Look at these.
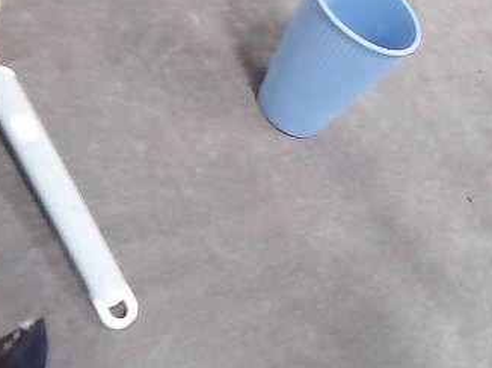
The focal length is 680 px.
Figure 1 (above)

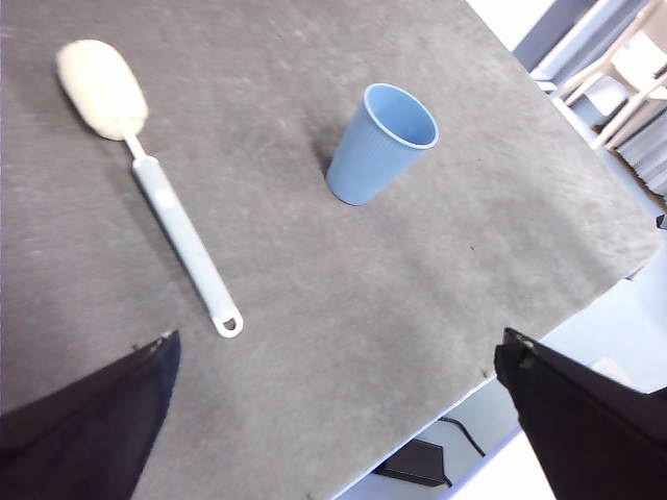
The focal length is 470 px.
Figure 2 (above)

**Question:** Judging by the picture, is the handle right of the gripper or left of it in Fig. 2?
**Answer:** left

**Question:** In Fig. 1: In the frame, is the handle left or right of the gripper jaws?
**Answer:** left

